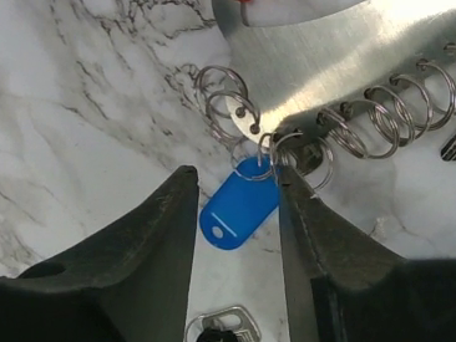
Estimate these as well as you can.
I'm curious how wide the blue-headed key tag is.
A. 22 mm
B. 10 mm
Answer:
A
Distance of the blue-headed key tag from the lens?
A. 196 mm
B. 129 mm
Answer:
A
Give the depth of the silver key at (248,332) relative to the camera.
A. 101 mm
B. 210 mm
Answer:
B
